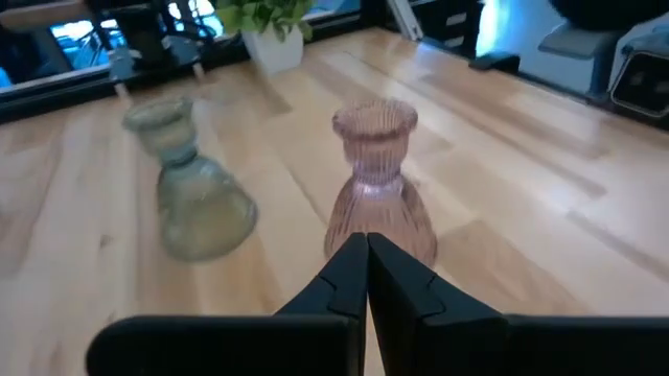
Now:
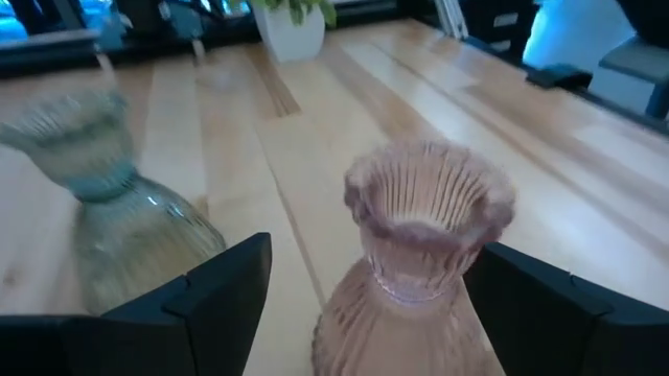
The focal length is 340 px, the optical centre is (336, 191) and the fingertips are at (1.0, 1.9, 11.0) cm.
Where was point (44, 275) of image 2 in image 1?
[126, 237]
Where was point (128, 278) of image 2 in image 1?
[194, 225]
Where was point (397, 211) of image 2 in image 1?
[364, 128]
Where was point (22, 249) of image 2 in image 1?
[108, 222]
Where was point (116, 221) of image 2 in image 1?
[186, 182]
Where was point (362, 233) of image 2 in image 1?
[348, 146]
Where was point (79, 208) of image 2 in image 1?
[161, 172]
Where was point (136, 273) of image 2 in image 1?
[200, 222]
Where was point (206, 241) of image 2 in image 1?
[242, 203]
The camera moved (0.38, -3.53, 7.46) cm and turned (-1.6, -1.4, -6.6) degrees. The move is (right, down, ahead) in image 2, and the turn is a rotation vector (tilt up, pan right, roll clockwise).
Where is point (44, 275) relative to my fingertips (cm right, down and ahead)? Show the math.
In image 1: (126, 237)
Lens distortion: small
Without the rotation = (126, 237) rotated by (1.6, 1.4, 6.6) degrees = (135, 203)
Shift in x = 135 - 44 = 91 px
Pixels from centre = 135 - 336 = -201 px
Depth = (focal length · move right - pixels from centre · move ahead) / shift = (340 · 0.38 - (-201) · 7.46) / 91 = (129.2 - (-1499.46)) / 91 = 1628.66 / 91 = 17.9 cm
Right of the camera ≈ -15.6 cm
Down from the camera ≈ 4.5 cm
Offset = (right, down, depth) - fingertips = (-15.6, 4.5, 17.9) - (1.0, 1.9, 11.0) = (-16.6, 2.6, 6.9) cm
Between the fingers? no
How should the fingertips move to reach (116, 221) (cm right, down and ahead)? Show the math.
In image 1: (186, 182)
Lens distortion: small
Without the rotation = (186, 182) rotated by (1.6, 1.4, 6.6) degrees = (198, 156)
Shift in x = 198 - 116 = 82 px
Pixels from centre = 198 - 336 = -138 px
Depth = (focal length · move right - pixels from centre · move ahead) / shift = (340 · 0.38 - (-138) · 7.46) / 82 = (129.2 - (-1029.48)) / 82 = 1158.68 / 82 = 14.1 cm
Right of the camera = (x - centre x) · depth / focal length = (116 - 336) · 14.1 / 340 = -9.1 cm
Down from the camera = (y - centre y) · depth / focal length = (221 - 191) · 14.1 / 340 = 1.2 cm
Offset = (right, down, depth) - fingertips = (-9.1, 1.2, 14.1) - (1.0, 1.9, 11.0) = (-10.1, -0.7, 3.1) cm
Between the fingers? no
